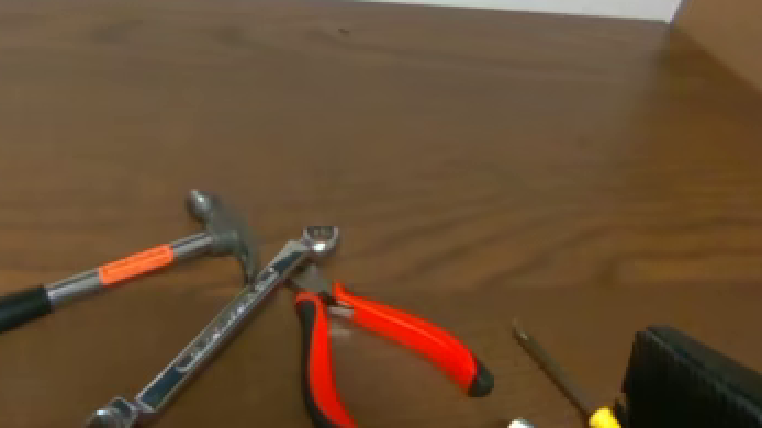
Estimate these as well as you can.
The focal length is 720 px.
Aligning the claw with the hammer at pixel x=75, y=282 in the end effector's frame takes 8.9 centimeters to the left and 12.1 centimeters down.
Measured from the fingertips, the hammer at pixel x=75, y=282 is 23.7 centimeters away.
